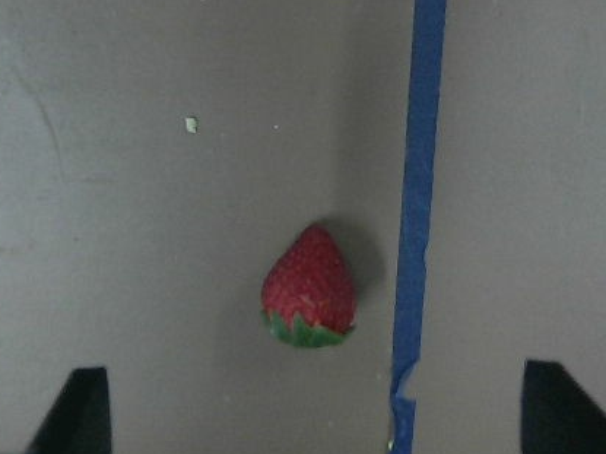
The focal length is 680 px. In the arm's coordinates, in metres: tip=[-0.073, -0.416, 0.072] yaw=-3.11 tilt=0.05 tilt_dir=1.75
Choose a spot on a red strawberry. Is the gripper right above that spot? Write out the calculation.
Red strawberry: at (308, 297)
Spot straight below the gripper: (301, 308)
Error right in the picture ≈ 0.002 m
Error up in the picture ≈ 0.003 m
Picture right, in the arm's axes = (cos(yaw), sin(yaw)) = (cos(-3.11), sin(-3.11)) = (-1.000, -0.032)
Picture up, in the arm's axes = (-sin(yaw), cos(yaw)) = (0.032, -1.000)
Move = error right × picture right + error up × picture up = 0.002 × (-1.000, -0.032) + 0.003 × (0.032, -1.000) = (-0.002, -0.003) m
Goal = tip + move = (-0.073, -0.416) + (-0.002, -0.003) = (-0.075, -0.419) m
Length of the move = √((-0.002)² + (-0.003)²) = 0.004 m
Lined up (within 0.02 m)? 0.004 < 0.02, so yes
